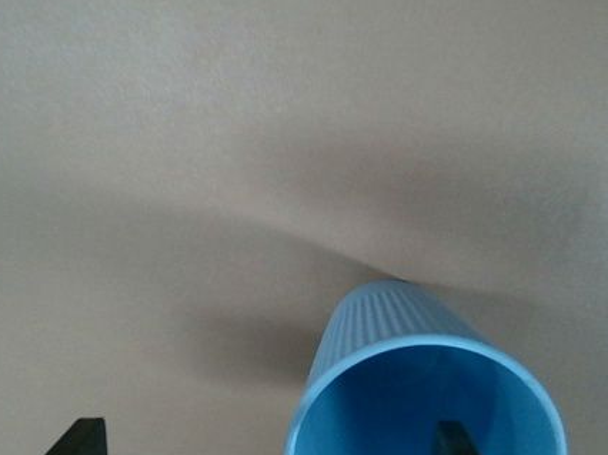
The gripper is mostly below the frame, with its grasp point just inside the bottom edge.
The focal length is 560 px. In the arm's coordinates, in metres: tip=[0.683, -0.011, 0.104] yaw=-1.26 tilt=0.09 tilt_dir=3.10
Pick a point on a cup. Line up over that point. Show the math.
Cup: pixel (400, 367)
Going straight down, the gripper lands at: (288, 339)
Error right in the picture ≈ 0.052 m
Error up in the picture ≈ -0.012 m
Picture right, in the arm's axes = (cos(yaw), sin(yaw)) = (cos(-1.26), sin(-1.26)) = (0.306, -0.952)
Picture up, in the arm's axes = (-sin(yaw), cos(yaw)) = (0.952, 0.306)
Move = error right × picture right + error up × picture up = 0.052 × (0.306, -0.952) + (-0.012) × (0.952, 0.306) = (0.004, -0.053) m
New position = tip + move = (0.683, -0.011) + (0.004, -0.053) = (0.687, -0.064) m
Length of the move = √(0.004² + (-0.053)²) = 0.053 m
Lined up to begin with (within 0.02 m)? 0.053 ≥ 0.02, so no
